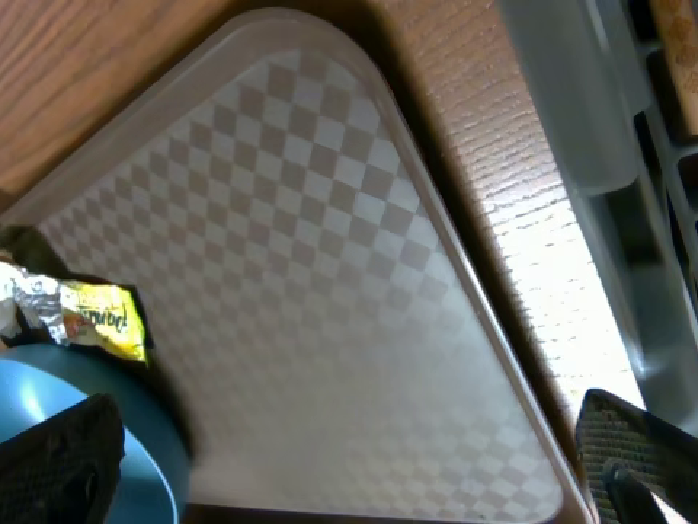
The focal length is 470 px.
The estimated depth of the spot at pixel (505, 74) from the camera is 6.2 inches.
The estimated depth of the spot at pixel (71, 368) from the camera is 12.5 inches.
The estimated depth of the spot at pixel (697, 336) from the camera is 6.0 inches.
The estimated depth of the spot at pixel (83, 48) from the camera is 8.9 inches.
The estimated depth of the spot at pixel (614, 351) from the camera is 7.4 inches.
